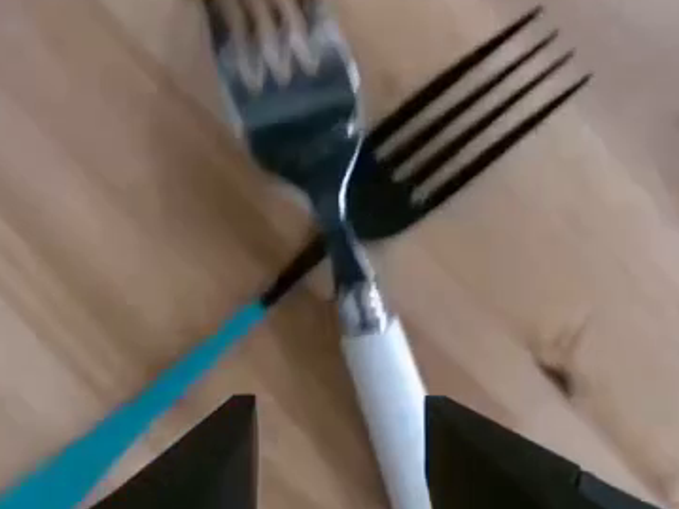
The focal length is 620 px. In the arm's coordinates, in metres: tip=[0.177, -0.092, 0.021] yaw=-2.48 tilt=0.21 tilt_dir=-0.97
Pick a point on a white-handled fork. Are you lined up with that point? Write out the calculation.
White-handled fork: pixel (386, 377)
Where the gripper would land: (333, 370)
Offset right in the image ≈ 0.011 m
Offset up in the image ≈ 0.000 m
Image right, in the arm's axes = (cos(yaw), sin(yaw)) = (cos(-2.48), sin(-2.48)) = (-0.789, -0.614)
Image up, in the arm's axes = (-sin(yaw), cos(yaw)) = (0.614, -0.789)
Move = offset right × image right + offset up × image up = 0.011 × (-0.789, -0.614) + 0.000 × (0.614, -0.789) = (-0.009, -0.007) m
New position = tip + move = (0.177, -0.092) + (-0.009, -0.007) = (0.168, -0.099) m
Distance to move = √((-0.009)² + (-0.007)²) = 0.011 m
Lined up (within 0.02 m)? 0.011 < 0.02, so yes
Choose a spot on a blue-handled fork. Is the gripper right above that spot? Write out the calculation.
Blue-handled fork: pixel (129, 421)
Where the gripper would land: (333, 370)
Offset right in the image ≈ -0.047 m
Offset up in the image ≈ -0.012 m
Image right, in the arm's axes = (cos(yaw), sin(yaw)) = (cos(-2.48), sin(-2.48)) = (-0.789, -0.614)
Image up, in the arm's axes = (-sin(yaw), cos(yaw)) = (0.614, -0.789)
Move = offset right × image right + offset up × image up = -0.047 × (-0.789, -0.614) + (-0.012) × (0.614, -0.789) = (0.030, 0.038) m
New position = tip + move = (0.177, -0.092) + (0.030, 0.038) = (0.207, -0.054) m
Distance to move = √(0.030² + 0.038²) = 0.048 m
Lined up (within 0.02 m)? 0.048 ≥ 0.02, so no
